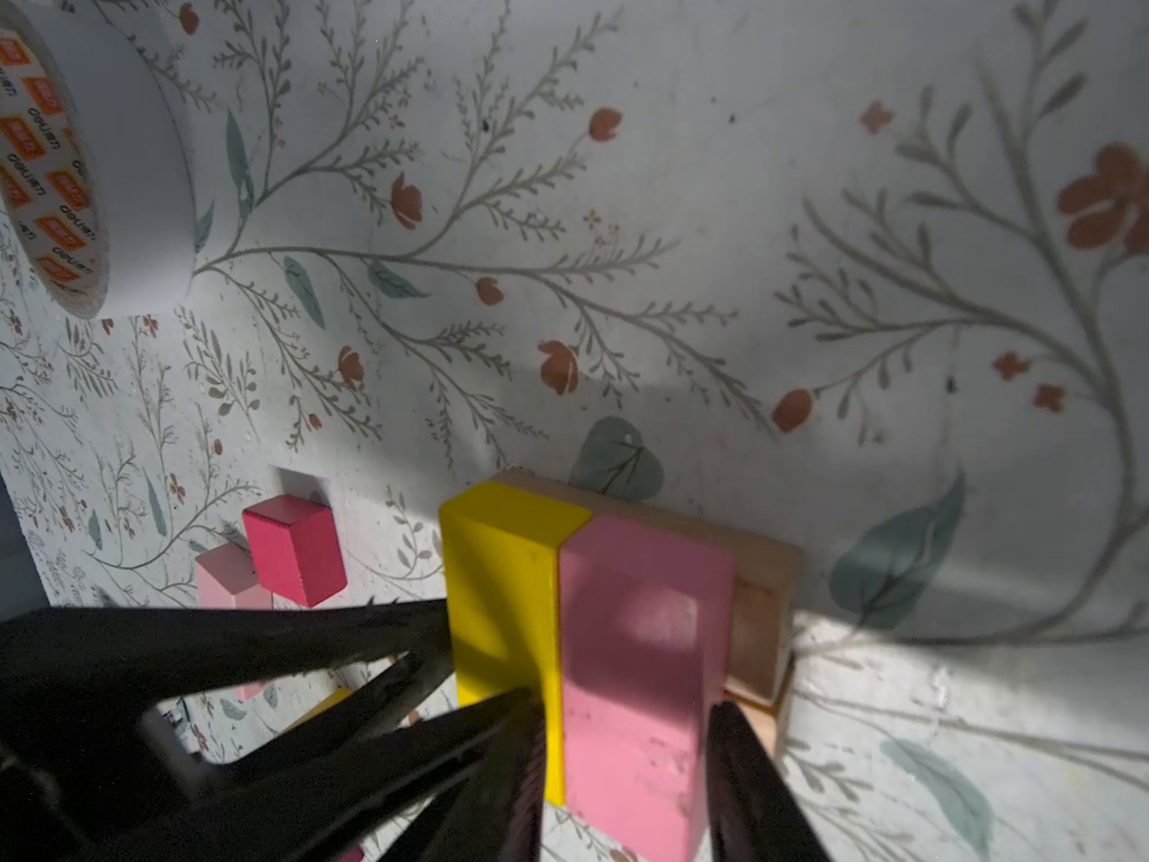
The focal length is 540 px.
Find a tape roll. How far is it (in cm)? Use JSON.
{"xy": [85, 154], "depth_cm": 15.7}
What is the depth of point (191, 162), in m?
0.17
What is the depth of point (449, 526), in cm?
11.0
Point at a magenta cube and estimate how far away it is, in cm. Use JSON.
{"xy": [293, 550], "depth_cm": 17.7}
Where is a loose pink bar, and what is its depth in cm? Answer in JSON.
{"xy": [224, 574], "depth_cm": 22.0}
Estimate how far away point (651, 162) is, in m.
0.10
